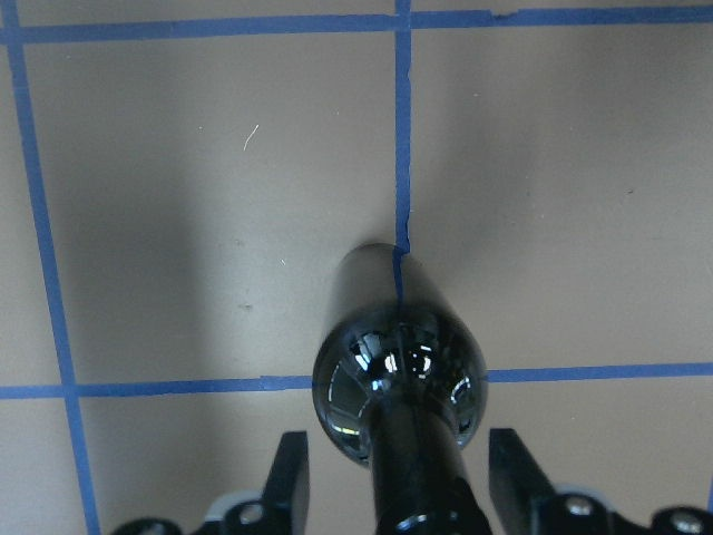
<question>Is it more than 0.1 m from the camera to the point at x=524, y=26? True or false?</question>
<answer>True.</answer>
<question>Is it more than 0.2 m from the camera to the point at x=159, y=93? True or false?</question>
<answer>True.</answer>
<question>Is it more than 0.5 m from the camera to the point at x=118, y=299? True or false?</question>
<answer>False.</answer>
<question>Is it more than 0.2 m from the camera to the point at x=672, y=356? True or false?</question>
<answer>True.</answer>
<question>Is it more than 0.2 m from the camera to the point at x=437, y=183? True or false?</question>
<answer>True.</answer>
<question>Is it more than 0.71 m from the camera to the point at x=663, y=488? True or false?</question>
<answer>False.</answer>
